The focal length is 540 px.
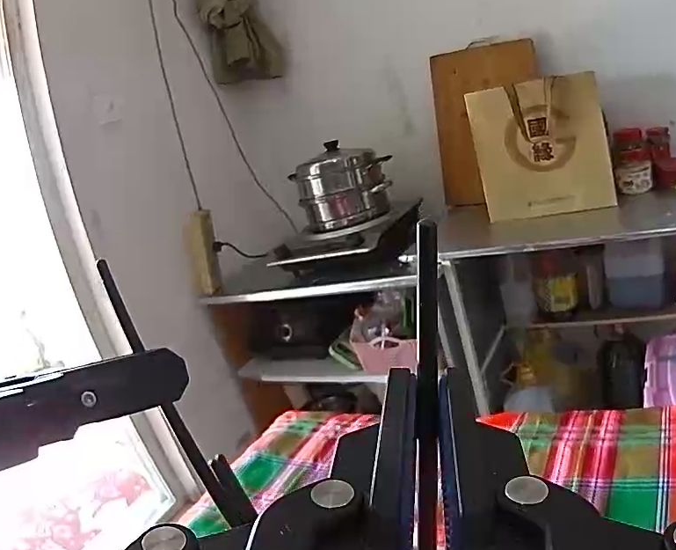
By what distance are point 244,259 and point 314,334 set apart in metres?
0.334

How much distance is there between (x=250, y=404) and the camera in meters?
1.656

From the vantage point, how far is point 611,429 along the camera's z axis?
0.477 meters

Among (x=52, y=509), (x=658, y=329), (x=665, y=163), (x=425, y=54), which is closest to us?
(x=665, y=163)

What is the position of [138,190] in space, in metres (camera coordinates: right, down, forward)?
(-0.546, -0.220, 1.388)

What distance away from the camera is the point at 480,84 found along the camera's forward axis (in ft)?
4.530

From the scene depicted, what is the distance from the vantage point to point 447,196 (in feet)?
5.003

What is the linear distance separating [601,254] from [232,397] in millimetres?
1141

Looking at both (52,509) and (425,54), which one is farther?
(52,509)

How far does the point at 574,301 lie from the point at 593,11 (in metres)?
0.794

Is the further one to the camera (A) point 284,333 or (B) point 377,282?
(A) point 284,333

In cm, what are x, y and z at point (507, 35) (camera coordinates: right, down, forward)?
(45.0, -65.7, 132.8)

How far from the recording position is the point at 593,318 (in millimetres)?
1334

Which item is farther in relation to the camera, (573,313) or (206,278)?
(206,278)

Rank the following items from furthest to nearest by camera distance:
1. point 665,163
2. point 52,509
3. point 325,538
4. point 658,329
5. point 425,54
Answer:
point 52,509 → point 425,54 → point 658,329 → point 665,163 → point 325,538

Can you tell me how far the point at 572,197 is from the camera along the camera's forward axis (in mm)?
1154

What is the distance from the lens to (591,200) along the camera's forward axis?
1136mm

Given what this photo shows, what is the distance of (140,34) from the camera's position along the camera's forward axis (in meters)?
1.369

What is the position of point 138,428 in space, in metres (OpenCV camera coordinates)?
(-0.578, 0.433, 1.431)

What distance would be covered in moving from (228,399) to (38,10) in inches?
48.23

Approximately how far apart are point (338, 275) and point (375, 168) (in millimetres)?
310

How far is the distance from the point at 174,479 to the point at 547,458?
4.282 feet

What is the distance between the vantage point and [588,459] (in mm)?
445
